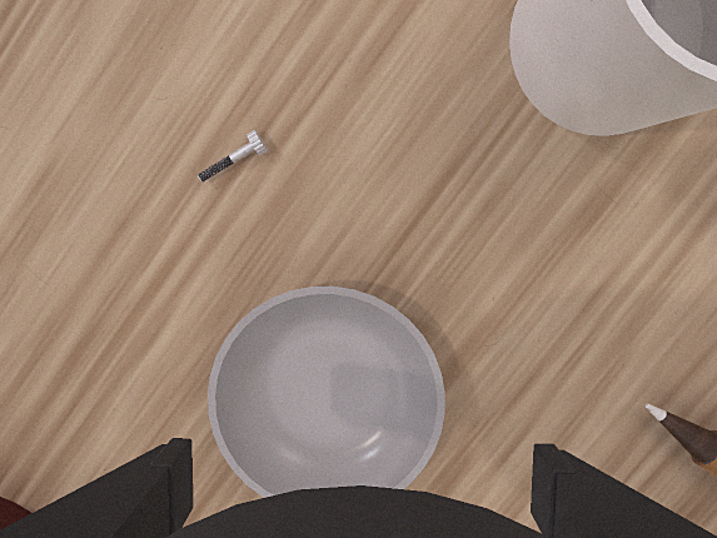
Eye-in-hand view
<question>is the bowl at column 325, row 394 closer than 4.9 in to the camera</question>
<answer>Nope</answer>
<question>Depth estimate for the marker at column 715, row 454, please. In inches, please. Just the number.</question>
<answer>9.0</answer>
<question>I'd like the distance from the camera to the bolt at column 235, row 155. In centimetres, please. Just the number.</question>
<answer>22.9</answer>
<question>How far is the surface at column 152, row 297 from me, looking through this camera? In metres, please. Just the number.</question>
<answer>0.243</answer>
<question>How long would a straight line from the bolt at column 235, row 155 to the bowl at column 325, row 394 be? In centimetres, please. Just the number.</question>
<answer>10.2</answer>
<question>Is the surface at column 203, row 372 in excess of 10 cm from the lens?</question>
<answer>Yep</answer>
